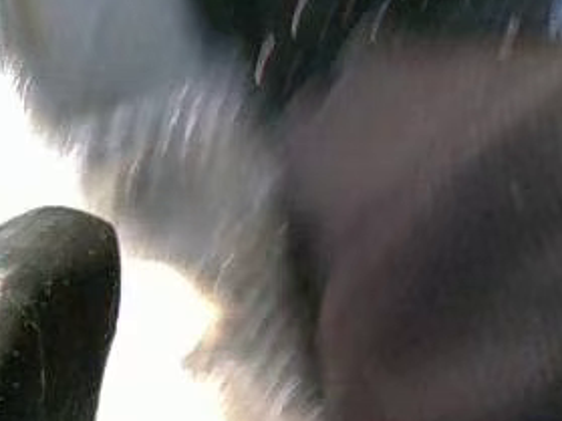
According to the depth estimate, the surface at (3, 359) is 0.06 metres from the camera.
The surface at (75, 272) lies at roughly 0.08 metres from the camera.
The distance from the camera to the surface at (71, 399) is 0.08 metres.
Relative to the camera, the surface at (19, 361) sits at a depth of 0.07 metres.
